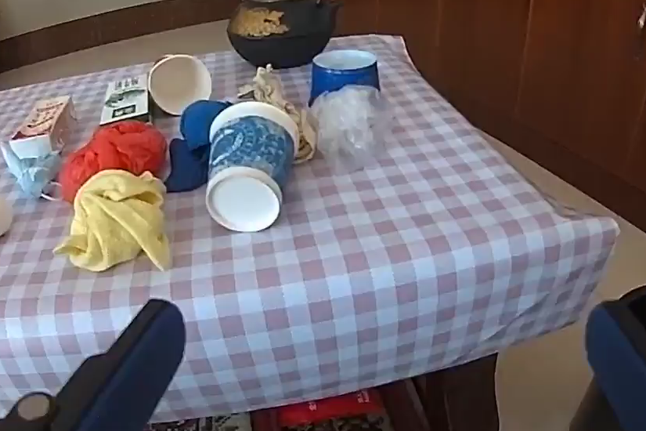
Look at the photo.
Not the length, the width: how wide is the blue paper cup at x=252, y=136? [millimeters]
59 mm
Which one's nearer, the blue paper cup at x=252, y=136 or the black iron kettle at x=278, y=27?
the blue paper cup
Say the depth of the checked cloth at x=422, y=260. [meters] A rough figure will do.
0.32 m
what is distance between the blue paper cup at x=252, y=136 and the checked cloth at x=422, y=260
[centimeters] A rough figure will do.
15 cm
